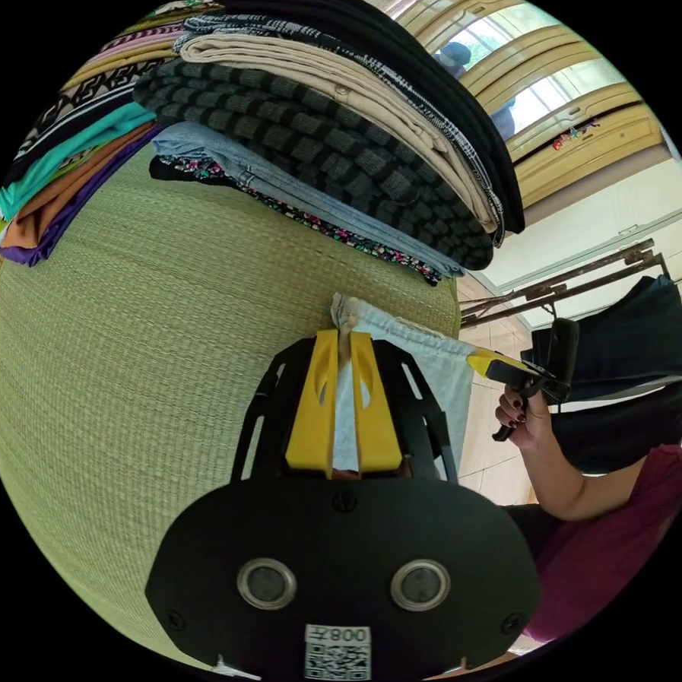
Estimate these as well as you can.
Please determine whether point (404, 493) is closer to the camera than point (287, 152). True or false?
=> True.
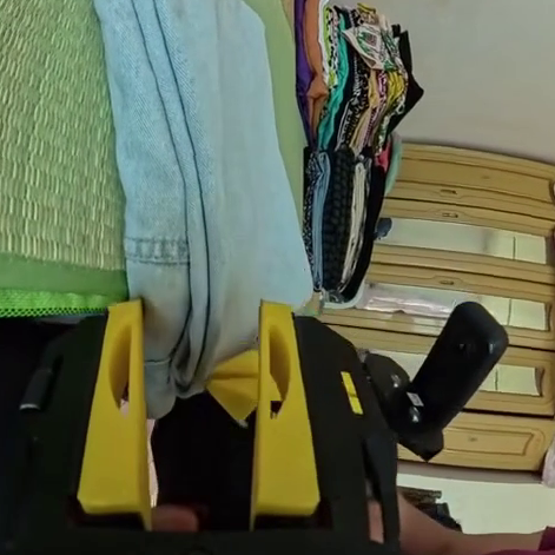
Please determine whether point (404, 219) is closer to the camera than point (381, 137). True or false?
=> False.
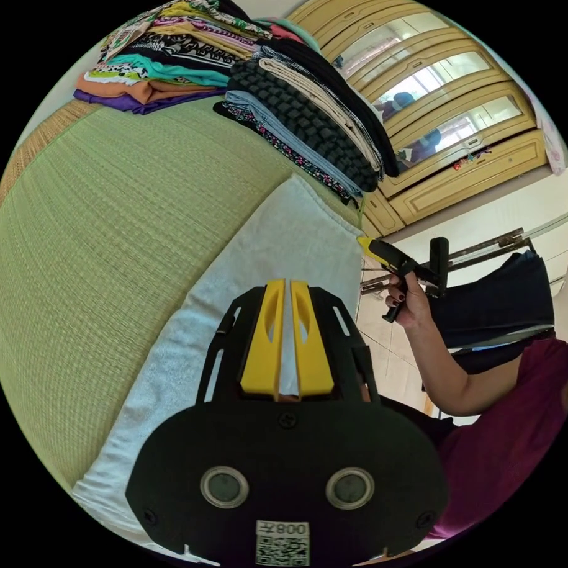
Please determine whether point (366, 320) is closer to the camera than point (243, 270). True or false?
=> False.
